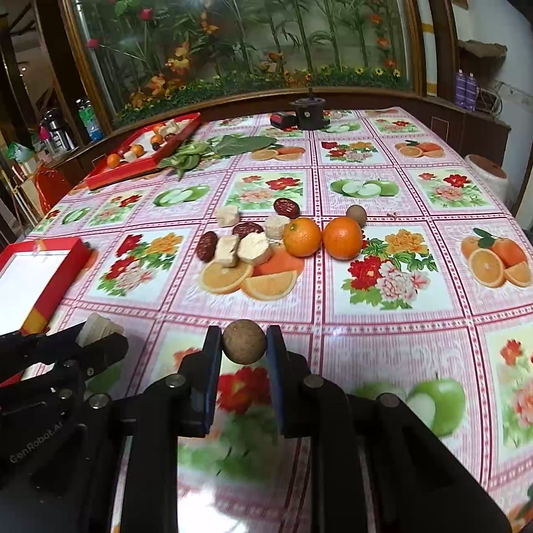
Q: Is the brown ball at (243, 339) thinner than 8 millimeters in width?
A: nope
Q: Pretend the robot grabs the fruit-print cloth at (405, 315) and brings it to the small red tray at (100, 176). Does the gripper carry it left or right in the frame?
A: left
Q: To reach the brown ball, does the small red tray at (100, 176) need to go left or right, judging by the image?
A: right
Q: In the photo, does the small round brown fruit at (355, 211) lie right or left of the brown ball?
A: right
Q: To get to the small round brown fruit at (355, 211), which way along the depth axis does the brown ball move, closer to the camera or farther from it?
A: farther
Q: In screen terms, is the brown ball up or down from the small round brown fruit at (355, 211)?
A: down
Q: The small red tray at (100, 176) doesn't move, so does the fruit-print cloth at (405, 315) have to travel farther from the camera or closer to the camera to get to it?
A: farther
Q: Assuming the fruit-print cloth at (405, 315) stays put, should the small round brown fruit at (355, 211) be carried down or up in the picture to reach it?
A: down
